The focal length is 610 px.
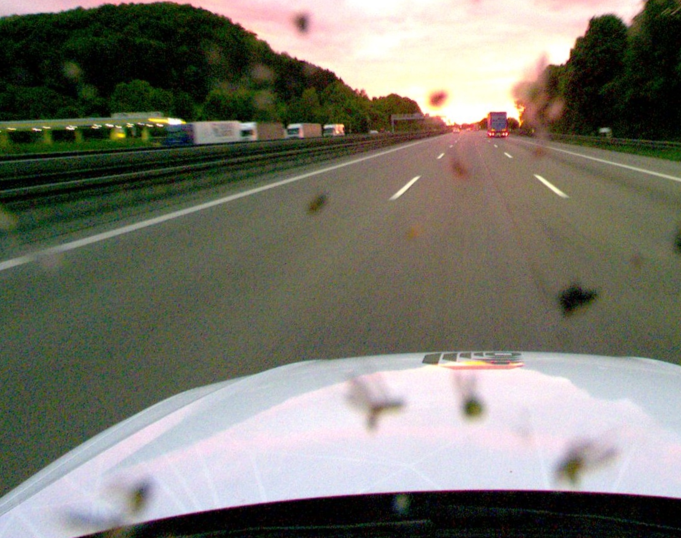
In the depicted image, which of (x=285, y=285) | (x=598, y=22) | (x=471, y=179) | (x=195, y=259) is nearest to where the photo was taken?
(x=285, y=285)

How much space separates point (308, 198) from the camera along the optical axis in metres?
14.2

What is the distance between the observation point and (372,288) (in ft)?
20.1

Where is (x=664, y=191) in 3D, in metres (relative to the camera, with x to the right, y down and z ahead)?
(7.48, -1.59, 12.95)

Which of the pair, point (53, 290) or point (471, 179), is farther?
point (471, 179)

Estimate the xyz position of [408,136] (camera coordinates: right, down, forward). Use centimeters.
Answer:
(759, -1416, 6619)

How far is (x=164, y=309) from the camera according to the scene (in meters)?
5.94

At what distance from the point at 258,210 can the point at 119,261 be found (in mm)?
4406

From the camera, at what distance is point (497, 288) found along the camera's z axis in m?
5.87

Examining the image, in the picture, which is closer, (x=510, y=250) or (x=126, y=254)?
(x=510, y=250)

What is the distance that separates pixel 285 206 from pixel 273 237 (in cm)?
376

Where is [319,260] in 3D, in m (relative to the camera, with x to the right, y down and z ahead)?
(-0.20, -0.11, 7.58)

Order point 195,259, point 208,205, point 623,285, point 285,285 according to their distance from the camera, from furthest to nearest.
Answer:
point 208,205 → point 195,259 → point 285,285 → point 623,285

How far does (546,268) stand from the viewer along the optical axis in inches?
256

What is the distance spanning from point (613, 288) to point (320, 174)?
1625 cm

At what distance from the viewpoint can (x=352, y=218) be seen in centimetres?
1077

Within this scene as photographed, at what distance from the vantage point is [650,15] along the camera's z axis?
36.2 m

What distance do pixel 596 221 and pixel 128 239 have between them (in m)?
7.11

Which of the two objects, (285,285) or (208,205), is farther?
(208,205)

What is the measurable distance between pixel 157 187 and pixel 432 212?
23.1ft

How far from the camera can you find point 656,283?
568 centimetres

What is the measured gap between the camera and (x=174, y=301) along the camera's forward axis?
6102mm

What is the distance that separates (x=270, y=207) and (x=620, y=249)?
7.42m
